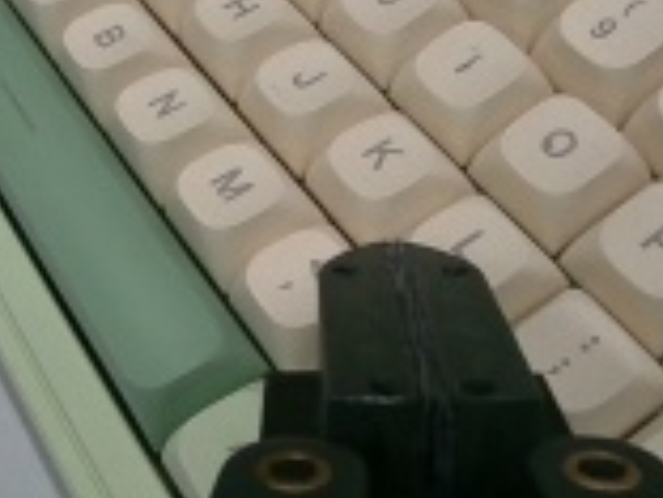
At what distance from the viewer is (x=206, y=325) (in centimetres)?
11.7

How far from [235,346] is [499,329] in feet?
0.14

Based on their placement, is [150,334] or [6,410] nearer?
[150,334]

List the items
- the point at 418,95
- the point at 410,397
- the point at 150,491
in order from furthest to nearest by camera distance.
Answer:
the point at 418,95, the point at 150,491, the point at 410,397

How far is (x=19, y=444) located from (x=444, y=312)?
0.278 ft

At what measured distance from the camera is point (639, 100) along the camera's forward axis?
12.5 centimetres

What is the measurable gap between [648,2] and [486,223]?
41 mm

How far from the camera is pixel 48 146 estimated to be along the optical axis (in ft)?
0.45

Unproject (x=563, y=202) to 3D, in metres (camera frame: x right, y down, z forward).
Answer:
(0.030, -0.006, 0.119)

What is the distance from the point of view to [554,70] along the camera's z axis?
0.432 ft

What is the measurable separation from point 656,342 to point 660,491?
0.05 meters

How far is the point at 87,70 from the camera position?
0.464ft

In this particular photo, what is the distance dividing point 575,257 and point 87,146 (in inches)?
2.79

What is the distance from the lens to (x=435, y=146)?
5.05 inches

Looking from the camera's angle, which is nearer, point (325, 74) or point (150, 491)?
point (150, 491)

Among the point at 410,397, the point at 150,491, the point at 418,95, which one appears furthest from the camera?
the point at 418,95

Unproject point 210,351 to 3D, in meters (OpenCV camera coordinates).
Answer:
(-0.015, 0.013, 0.115)

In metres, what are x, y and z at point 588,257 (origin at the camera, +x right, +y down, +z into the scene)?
(0.032, 0.001, 0.115)

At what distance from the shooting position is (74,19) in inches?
5.84

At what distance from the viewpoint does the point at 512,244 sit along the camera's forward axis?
0.12 m

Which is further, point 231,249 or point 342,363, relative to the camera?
point 231,249

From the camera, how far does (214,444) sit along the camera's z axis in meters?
0.11

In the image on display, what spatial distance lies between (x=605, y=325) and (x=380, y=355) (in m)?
0.04
